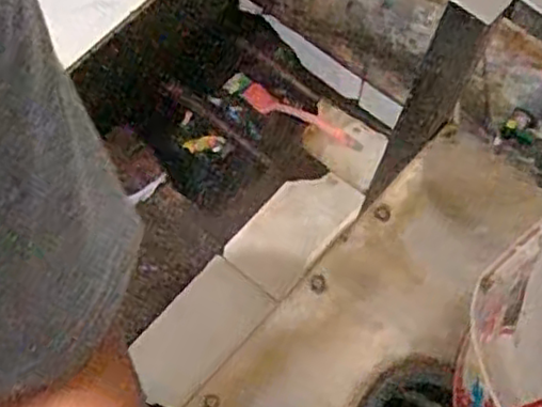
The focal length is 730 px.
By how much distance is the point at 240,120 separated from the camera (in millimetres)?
1725

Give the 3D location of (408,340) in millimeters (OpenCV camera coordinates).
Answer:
(127, 126, 680)

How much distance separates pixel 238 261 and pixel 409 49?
51.2cm

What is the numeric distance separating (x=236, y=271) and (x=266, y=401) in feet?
2.531

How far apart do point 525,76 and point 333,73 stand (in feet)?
1.542

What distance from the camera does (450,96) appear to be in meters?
1.308

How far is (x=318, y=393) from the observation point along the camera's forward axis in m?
0.659

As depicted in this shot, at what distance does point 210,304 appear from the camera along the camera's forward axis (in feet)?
4.633

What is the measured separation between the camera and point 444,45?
121.4 centimetres

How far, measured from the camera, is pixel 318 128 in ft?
5.283

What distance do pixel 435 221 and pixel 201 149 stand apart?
3.365 feet

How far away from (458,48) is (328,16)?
0.954ft

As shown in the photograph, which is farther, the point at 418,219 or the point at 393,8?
the point at 393,8

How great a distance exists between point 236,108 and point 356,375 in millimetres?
1134

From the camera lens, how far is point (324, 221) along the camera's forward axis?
4.819ft

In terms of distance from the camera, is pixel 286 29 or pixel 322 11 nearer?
pixel 322 11

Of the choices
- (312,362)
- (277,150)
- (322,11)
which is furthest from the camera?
(277,150)

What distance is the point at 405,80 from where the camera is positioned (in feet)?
4.481

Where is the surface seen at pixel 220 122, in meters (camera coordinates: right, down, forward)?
(-0.120, -0.192, 1.725)

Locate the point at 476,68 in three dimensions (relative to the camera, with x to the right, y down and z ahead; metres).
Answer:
(0.342, -0.224, 1.210)

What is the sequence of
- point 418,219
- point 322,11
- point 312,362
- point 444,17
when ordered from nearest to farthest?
point 312,362, point 418,219, point 444,17, point 322,11

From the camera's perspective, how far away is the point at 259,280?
1.410m

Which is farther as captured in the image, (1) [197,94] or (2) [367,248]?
(1) [197,94]
